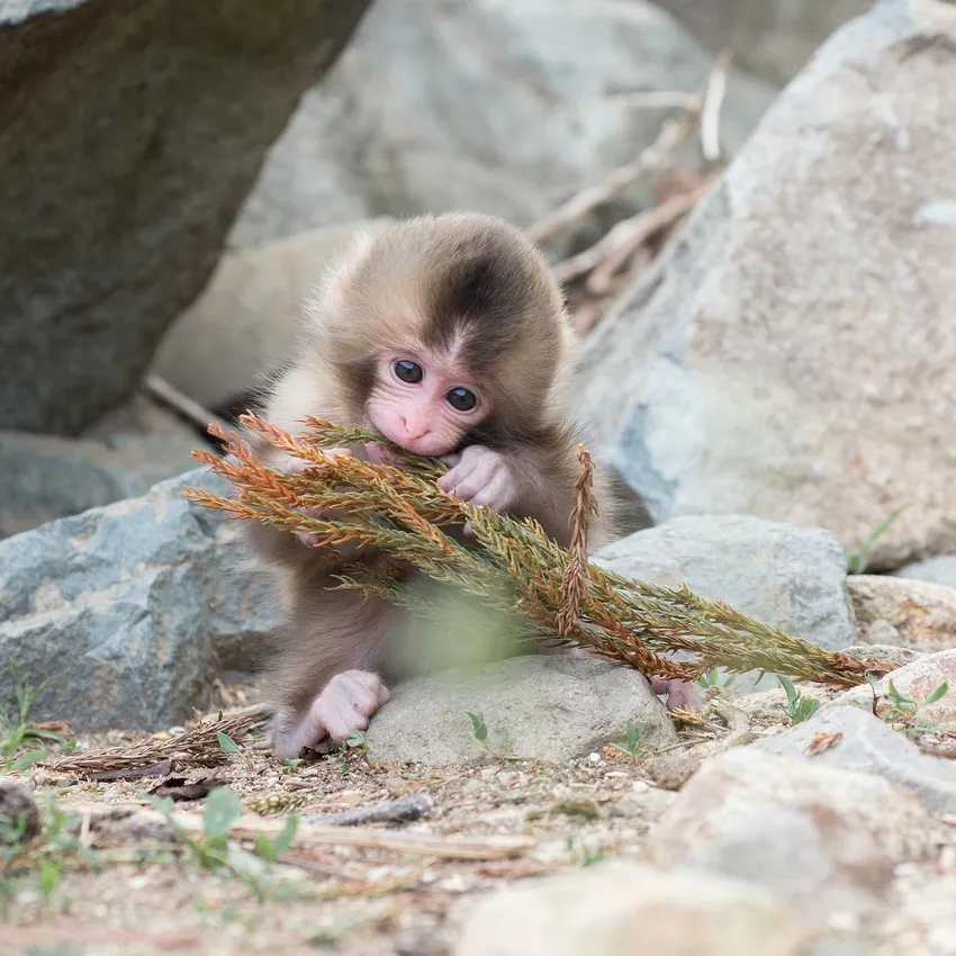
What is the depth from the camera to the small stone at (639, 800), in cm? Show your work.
Opposite edges: (615, 802), (672, 801)
True size across the view: about 11.4 cm
Size in the image = sqrt((672 - 615)^2 + (802 - 801)^2) = 57 px
Focal length: about 1530 px
Distance from the camera = focal length * true size / size in the image = 1530 * 11.4 / 57 = 306.0 cm
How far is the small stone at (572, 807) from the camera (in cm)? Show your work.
Opposite edges: (552, 803), (601, 812)
True size across the view: about 10.0 cm
Size in the image = sqrt((601 - 552)^2 + (812 - 803)^2) = 50 px
Distance from the camera = focal length * true size / size in the image = 1530 * 10.0 / 50 = 306.0 cm
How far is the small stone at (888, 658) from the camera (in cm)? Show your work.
Opposite edges: (841, 651), (926, 655)
True size across the view: about 23.9 cm
Size in the image = sqrt((926 - 841)^2 + (655 - 651)^2) = 85 px
Distance from the camera = focal length * true size / size in the image = 1530 * 23.9 / 85 = 430.2 cm
